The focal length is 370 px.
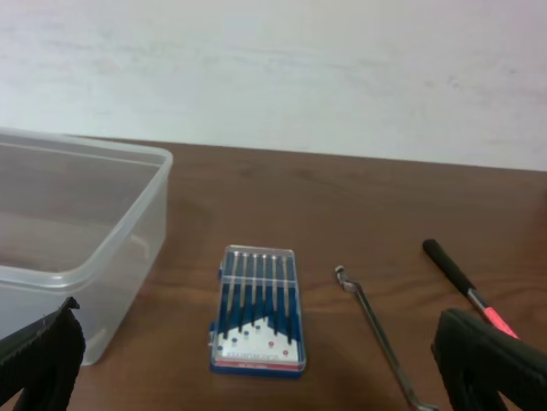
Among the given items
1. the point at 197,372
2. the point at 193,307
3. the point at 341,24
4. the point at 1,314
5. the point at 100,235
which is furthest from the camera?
the point at 341,24

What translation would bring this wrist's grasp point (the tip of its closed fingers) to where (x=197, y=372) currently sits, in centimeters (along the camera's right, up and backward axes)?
(-5.1, -8.9, -17.6)

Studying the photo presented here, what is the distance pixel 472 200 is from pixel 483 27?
0.246 metres

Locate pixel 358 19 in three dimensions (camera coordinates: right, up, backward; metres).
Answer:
(0.117, 0.256, -0.513)

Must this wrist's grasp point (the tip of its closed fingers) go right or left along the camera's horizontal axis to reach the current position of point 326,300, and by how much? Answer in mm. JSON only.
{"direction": "right", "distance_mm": 54}

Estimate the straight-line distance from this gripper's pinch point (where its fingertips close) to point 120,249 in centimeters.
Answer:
18.1

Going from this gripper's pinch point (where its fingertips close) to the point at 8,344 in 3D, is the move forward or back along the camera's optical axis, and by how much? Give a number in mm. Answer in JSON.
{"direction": "back", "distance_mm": 23}

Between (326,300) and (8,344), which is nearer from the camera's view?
(8,344)

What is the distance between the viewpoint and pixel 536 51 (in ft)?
1.844

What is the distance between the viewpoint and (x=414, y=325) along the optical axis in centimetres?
33.5

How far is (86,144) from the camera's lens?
13.99 inches

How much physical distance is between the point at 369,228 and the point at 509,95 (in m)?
0.351

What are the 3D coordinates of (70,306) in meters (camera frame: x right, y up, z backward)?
(-0.125, -0.062, -0.220)

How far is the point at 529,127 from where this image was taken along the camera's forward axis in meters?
0.626

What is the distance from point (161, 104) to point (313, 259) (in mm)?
339

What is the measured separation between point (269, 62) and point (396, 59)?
0.609 ft

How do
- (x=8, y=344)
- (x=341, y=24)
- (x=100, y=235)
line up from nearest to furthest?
(x=8, y=344) < (x=100, y=235) < (x=341, y=24)

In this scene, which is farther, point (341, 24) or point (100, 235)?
point (341, 24)

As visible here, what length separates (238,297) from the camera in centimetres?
32.7

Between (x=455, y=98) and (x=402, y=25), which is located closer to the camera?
(x=402, y=25)

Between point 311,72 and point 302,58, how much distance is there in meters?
0.024

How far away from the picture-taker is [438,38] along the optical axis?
536mm

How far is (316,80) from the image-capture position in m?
0.551

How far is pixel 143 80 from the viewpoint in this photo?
534mm

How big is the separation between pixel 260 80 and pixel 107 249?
0.386 meters

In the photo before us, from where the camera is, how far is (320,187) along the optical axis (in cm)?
53.4

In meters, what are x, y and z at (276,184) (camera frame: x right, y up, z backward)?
(0.003, 0.030, -0.526)
